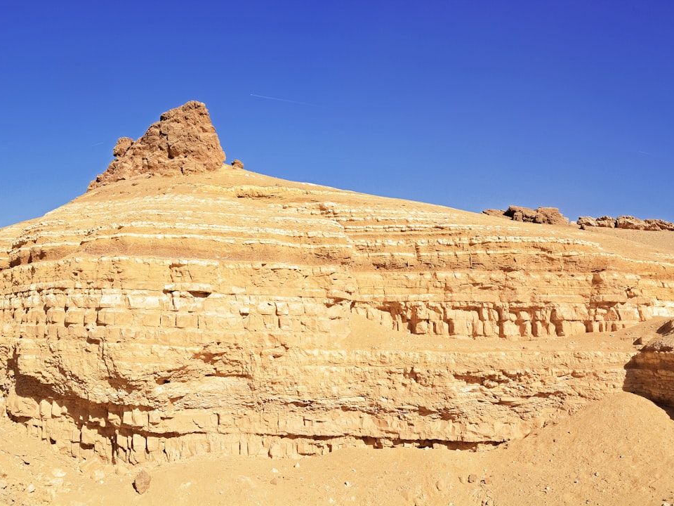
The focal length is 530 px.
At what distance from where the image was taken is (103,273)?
1603 cm

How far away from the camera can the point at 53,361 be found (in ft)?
51.2

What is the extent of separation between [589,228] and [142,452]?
35.8 meters

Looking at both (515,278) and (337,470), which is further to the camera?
(515,278)

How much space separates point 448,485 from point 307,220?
9.84 m

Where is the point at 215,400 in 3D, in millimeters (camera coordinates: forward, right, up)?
(15973, -3671, -4453)

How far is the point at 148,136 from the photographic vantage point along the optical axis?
2479cm

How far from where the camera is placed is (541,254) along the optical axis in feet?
63.8

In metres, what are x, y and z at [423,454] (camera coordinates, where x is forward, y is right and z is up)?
(16.47, 2.68, -6.22)

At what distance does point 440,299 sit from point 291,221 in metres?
5.95

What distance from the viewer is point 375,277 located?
19127 mm

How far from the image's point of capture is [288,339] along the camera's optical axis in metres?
16.5

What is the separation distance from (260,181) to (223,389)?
9.62 m

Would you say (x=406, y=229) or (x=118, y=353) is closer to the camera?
(x=118, y=353)

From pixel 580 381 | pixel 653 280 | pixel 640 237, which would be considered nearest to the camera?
pixel 580 381

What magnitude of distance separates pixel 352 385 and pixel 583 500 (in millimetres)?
7037

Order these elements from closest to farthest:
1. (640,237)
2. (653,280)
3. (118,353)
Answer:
(118,353)
(653,280)
(640,237)

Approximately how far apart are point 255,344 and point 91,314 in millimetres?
4882

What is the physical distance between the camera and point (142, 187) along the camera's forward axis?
21905 mm

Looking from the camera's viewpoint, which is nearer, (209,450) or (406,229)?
(209,450)

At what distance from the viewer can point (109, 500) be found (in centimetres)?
1434

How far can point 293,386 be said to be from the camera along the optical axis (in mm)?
16266

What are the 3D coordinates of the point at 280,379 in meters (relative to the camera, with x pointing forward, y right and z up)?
(16.21, -1.73, -3.87)
